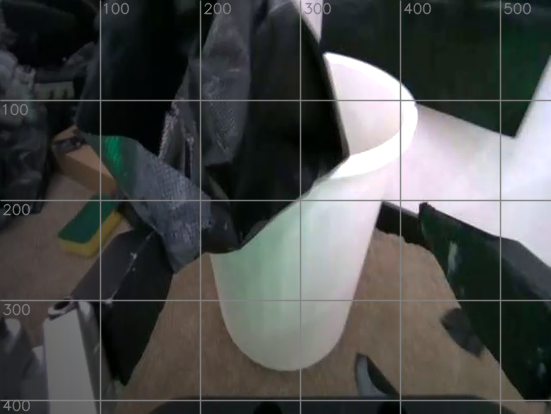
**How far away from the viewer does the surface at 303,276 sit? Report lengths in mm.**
279

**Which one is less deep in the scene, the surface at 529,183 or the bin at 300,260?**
bin at 300,260

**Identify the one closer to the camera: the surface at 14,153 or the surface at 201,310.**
surface at 201,310

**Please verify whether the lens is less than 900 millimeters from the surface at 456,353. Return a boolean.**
true

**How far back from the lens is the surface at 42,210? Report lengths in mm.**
600

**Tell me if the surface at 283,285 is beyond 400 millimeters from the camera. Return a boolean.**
false

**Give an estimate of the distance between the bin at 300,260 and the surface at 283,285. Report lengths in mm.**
35

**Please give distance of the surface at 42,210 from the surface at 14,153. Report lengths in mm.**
116

